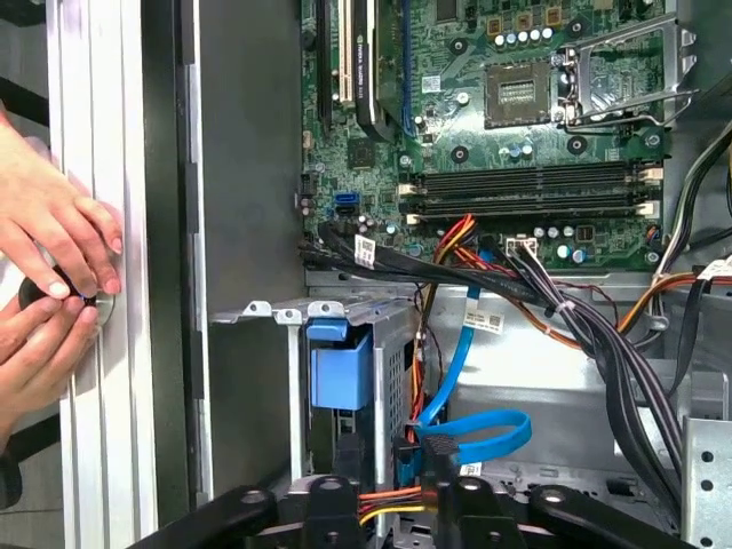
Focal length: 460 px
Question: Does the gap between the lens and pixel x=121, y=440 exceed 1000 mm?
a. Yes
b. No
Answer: b. No

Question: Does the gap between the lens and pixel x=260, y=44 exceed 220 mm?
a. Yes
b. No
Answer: a. Yes

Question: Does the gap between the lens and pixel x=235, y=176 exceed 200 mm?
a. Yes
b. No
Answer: a. Yes

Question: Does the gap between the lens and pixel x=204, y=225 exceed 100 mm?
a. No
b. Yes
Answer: b. Yes

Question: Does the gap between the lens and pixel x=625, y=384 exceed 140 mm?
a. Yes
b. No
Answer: a. Yes

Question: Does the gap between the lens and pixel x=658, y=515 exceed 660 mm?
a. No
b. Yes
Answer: a. No

